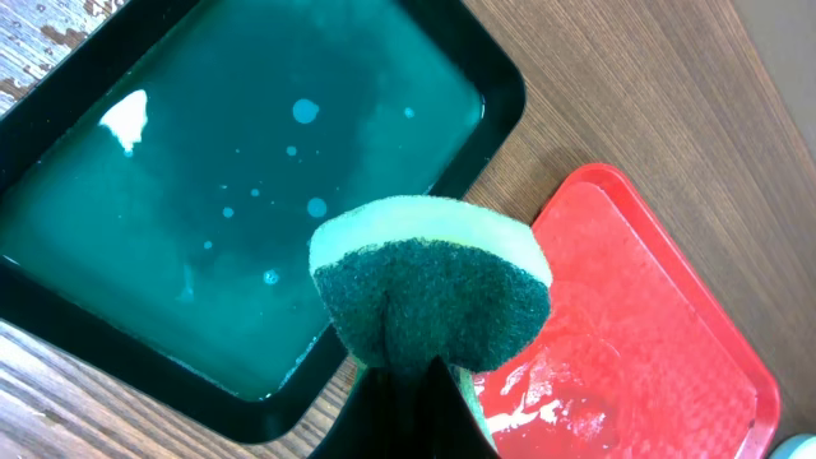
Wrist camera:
(1) Is the green sponge too wide for gripper fingers that max out at 10 centimeters?
Solution: No.
(2) Is the dark green tray located at <440, 123> on the right-hand or left-hand side of the red tray located at <639, 381> in this picture?
Solution: Left.
(3) Along the camera's depth axis, is the dark green tray located at <440, 123> closer or farther than the green sponge?
Solution: Farther.
(4) The red tray located at <639, 381> doesn't move, so does the green sponge have to travel farther from the camera or closer to the camera to get to it?
Solution: Farther.
